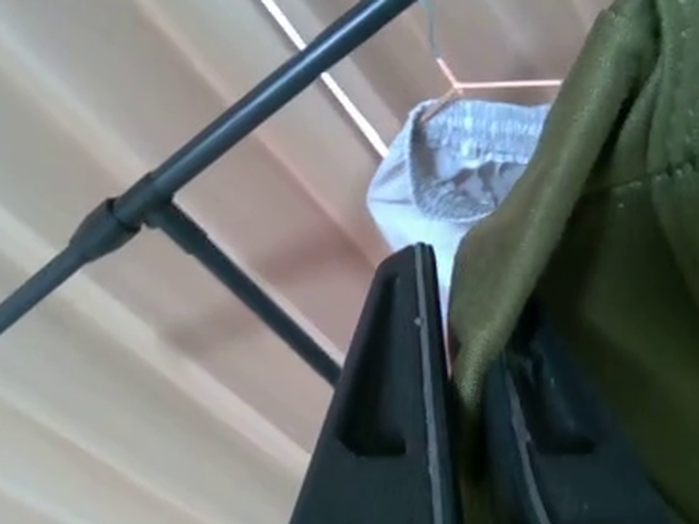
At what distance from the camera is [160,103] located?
704mm

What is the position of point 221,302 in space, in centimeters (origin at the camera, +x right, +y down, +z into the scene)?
(-17.0, 5.5, 84.9)

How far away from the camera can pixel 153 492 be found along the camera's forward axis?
1.044m

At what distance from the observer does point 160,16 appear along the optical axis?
2.169 feet

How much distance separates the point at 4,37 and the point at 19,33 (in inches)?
0.62

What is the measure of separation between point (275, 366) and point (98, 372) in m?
0.248

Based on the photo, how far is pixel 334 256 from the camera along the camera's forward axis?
2.693 feet

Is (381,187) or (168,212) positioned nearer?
(168,212)

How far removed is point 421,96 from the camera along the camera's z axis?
0.687 meters

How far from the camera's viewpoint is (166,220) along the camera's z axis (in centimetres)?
48.4

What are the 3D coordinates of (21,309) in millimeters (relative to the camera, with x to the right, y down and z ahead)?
(-274, 41, 540)

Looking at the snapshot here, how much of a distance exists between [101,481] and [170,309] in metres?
0.376

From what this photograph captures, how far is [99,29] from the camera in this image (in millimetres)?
663

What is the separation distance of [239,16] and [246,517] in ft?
2.734

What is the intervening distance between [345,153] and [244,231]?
0.523ft

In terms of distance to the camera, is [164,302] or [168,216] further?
[164,302]

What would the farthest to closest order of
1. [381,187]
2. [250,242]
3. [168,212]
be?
1. [250,242]
2. [381,187]
3. [168,212]

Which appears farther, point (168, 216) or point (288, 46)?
point (288, 46)

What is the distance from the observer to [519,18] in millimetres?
655

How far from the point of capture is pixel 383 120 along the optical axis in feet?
2.311

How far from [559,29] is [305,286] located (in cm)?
43.8

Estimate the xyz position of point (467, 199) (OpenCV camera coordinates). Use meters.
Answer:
(0.101, -0.053, 0.525)

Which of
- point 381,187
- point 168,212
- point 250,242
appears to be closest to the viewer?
point 168,212
